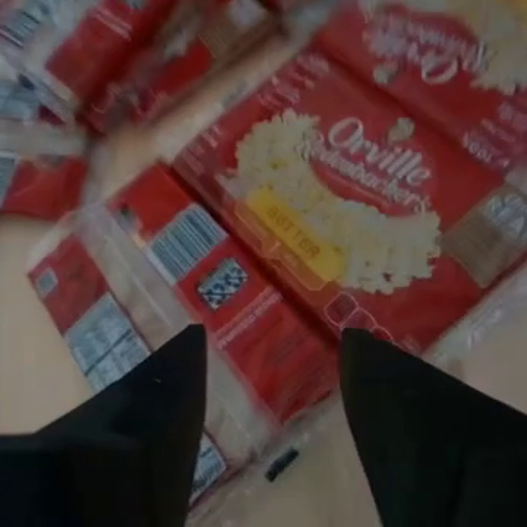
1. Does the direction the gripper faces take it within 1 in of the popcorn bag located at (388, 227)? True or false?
False.
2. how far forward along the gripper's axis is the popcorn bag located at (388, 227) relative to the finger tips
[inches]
About 4.3 in, forward only.
